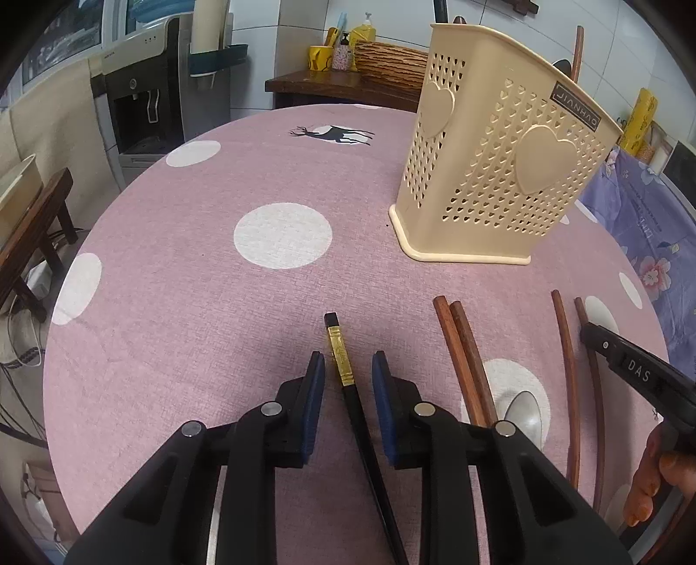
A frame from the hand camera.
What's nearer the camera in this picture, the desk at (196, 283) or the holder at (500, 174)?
The holder
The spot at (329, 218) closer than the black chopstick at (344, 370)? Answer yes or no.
No
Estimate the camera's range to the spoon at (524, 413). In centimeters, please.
11.4 cm
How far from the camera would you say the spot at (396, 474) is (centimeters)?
10.2 cm
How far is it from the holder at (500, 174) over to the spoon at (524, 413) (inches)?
5.4 in
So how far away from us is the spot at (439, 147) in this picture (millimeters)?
126 mm
